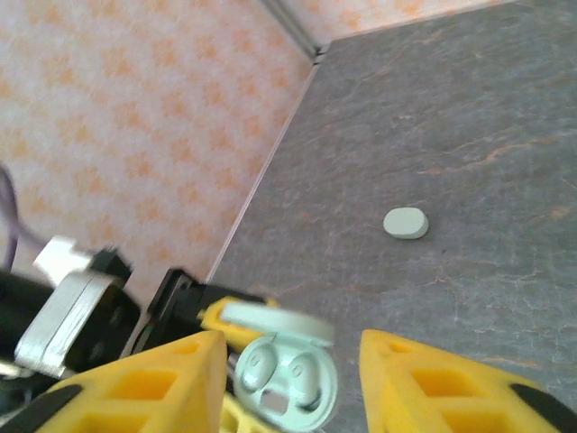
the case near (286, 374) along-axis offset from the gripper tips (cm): 5
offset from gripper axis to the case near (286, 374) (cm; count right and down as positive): [0, 8]
